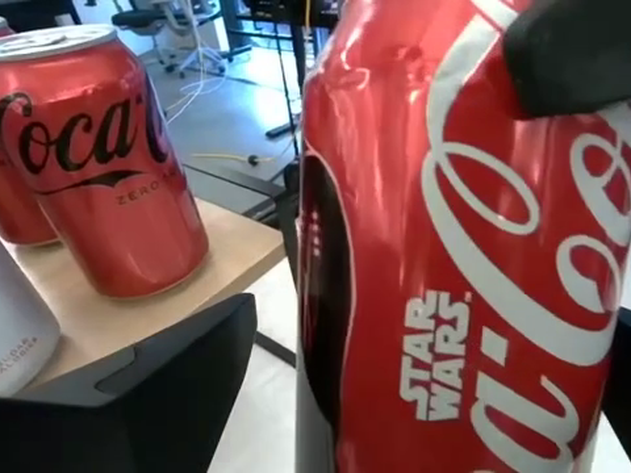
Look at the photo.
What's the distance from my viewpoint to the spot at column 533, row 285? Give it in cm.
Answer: It's 5.8 cm away.
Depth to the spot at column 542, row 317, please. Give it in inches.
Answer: Looks like 2.3 in.
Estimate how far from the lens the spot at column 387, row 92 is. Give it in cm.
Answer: 6.0 cm or so.
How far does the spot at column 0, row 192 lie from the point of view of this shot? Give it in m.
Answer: 0.259 m from the camera.
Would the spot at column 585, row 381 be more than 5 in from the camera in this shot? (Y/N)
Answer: N
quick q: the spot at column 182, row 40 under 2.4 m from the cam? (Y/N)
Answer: N
